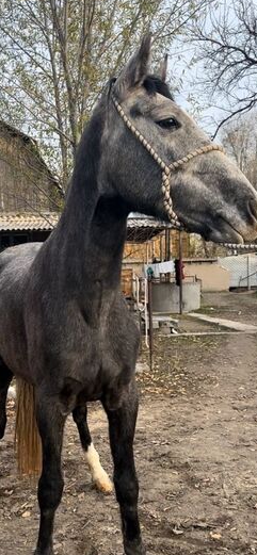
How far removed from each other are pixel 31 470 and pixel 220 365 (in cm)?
588

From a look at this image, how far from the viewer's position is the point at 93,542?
3145mm

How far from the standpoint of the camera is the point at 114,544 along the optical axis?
10.2 feet

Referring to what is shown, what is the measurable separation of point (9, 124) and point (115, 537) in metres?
6.07

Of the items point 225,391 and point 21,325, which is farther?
point 225,391

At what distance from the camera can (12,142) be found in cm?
809

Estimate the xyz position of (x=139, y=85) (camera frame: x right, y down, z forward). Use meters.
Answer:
(0.04, -0.77, 2.16)

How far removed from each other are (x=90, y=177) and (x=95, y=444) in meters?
3.41

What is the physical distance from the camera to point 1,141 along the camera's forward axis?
8134 millimetres

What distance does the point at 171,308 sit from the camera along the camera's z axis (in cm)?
1893

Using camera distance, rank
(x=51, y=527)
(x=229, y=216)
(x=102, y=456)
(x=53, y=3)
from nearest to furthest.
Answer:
(x=229, y=216), (x=51, y=527), (x=102, y=456), (x=53, y=3)

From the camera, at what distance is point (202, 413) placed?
6.18 metres

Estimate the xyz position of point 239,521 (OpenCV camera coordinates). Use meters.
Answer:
(0.76, 1.67, 3.41)

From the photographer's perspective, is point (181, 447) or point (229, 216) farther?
point (181, 447)

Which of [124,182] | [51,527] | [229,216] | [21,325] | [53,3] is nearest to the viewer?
[229,216]

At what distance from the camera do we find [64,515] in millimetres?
3538

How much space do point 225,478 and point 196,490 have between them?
0.36 m

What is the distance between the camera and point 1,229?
19633 millimetres

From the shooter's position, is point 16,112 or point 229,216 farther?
point 16,112

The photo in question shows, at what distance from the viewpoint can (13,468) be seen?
449 cm

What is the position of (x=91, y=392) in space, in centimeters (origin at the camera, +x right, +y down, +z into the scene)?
(-18, 56, 247)

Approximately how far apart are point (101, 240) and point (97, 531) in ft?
6.79

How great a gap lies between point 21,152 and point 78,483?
555cm
